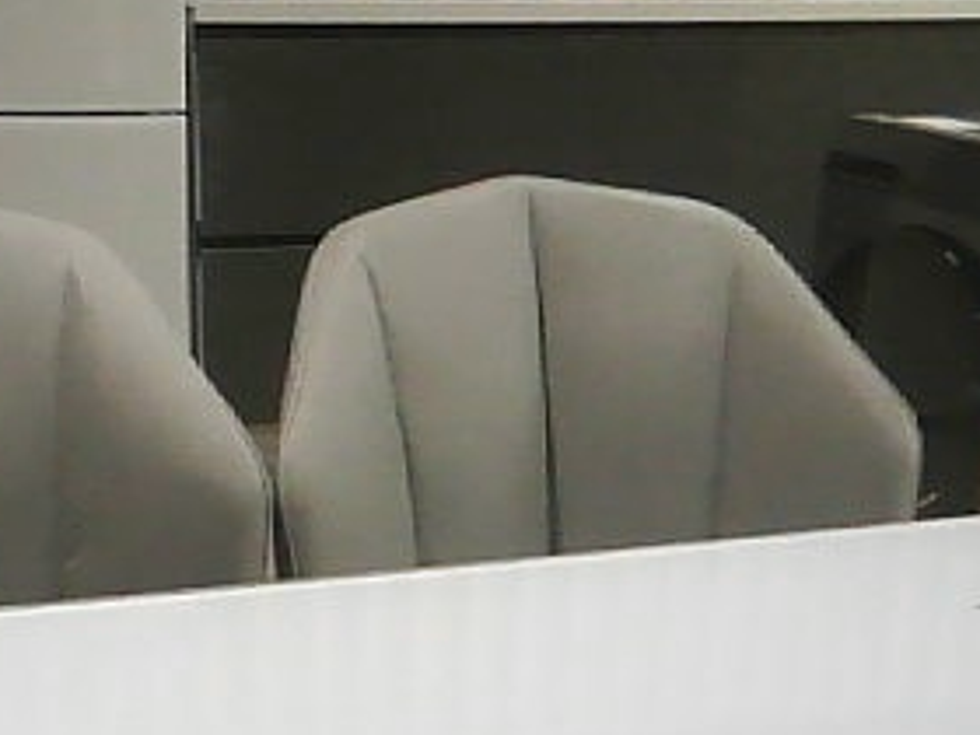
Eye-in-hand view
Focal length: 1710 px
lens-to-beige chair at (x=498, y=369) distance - 50 in
